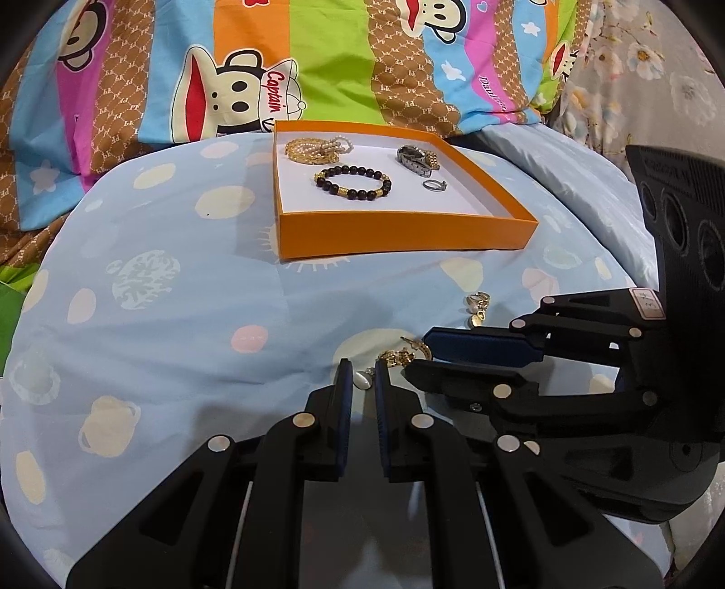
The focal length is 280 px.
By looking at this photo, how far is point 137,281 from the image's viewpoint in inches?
5.36

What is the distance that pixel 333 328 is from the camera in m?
0.142

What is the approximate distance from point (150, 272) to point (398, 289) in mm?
160

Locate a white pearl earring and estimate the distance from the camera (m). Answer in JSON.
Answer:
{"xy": [364, 379], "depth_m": 0.126}

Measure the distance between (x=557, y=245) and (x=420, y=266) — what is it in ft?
0.623

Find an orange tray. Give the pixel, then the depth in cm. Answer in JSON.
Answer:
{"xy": [399, 234], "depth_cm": 17.3}

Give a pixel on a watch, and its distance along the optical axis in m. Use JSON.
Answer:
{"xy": [419, 159], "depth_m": 0.290}

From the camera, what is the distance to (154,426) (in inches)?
3.57

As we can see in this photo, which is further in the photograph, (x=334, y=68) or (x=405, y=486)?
(x=334, y=68)

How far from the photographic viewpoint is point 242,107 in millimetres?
312

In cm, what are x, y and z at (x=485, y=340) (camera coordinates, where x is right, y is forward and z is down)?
(5.8, 12.1, 2.2)

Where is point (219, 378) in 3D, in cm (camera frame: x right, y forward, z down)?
(-6.6, 11.4, 3.9)

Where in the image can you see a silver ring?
(435,185)

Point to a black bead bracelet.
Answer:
(354, 181)

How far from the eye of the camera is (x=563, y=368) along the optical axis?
146mm

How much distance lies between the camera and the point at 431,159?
30.1 centimetres

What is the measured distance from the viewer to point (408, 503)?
0.302 feet

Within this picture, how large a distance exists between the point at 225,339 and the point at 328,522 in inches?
3.86

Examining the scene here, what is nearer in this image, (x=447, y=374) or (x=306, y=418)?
(x=306, y=418)

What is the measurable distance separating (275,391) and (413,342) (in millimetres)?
74

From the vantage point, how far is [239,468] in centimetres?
6.3

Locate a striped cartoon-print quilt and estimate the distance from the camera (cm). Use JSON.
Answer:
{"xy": [317, 59], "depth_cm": 33.5}

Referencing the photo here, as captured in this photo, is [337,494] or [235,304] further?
[235,304]
